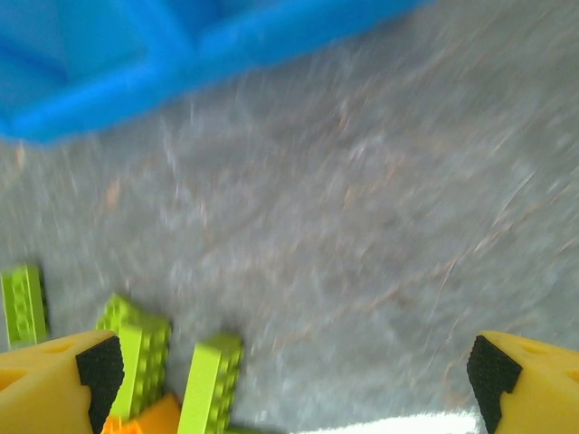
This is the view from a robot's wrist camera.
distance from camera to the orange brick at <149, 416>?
24.3 cm

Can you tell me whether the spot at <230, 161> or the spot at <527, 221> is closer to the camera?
the spot at <527, 221>

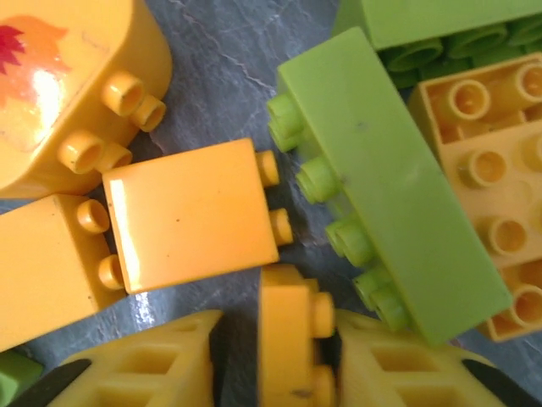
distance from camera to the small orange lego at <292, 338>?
6.6 cm

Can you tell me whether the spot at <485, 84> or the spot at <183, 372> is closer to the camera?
the spot at <183, 372>

